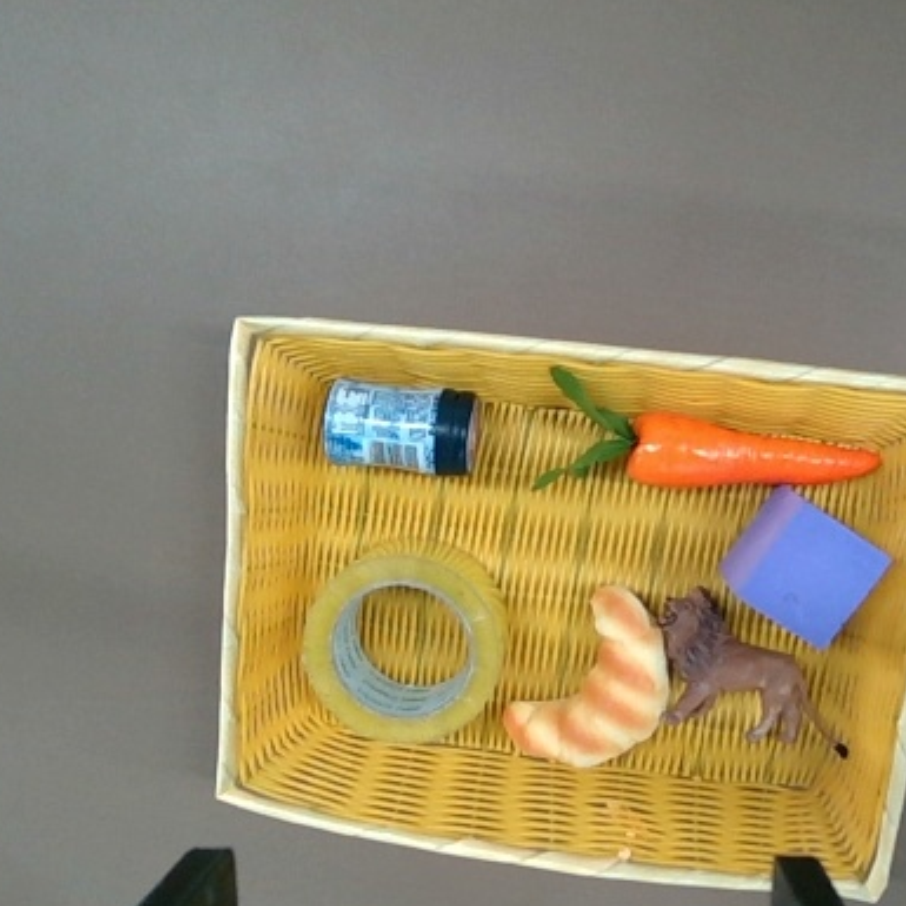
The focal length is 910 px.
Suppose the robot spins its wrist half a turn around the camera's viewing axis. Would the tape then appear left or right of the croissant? Right
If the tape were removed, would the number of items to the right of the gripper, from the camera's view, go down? No
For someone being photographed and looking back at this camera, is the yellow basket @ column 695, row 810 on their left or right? Left
